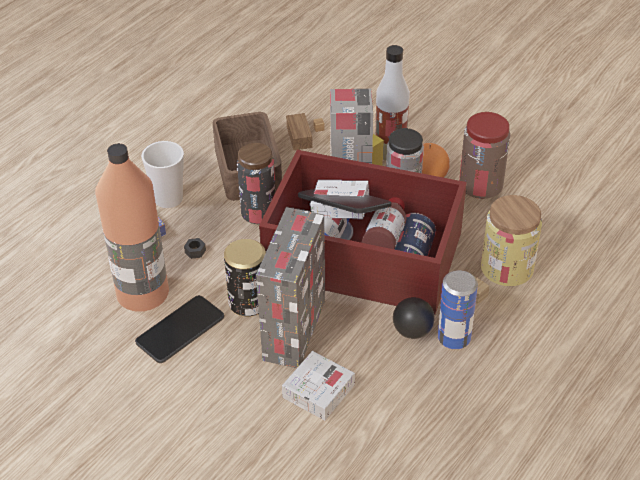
**Depth-wise, how much farther is the block near (299, 131) than pixel (161, 335) in feet? Leave out the unit.**
1.1

**Which of these is closer to the viewer: pixel (415, 124) or the can near (457, 309)?**
can near (457, 309)

**distance from the block near (299, 131) to the can near (457, 309) in feet? Leave out the unit.**
1.9

**Where along the depth axis is the cup near (165, 172), counting from the camera in feet? Leave out the unit.**
6.5

**Range to the jar near (485, 154) in feet? Leave out the unit.**
6.5

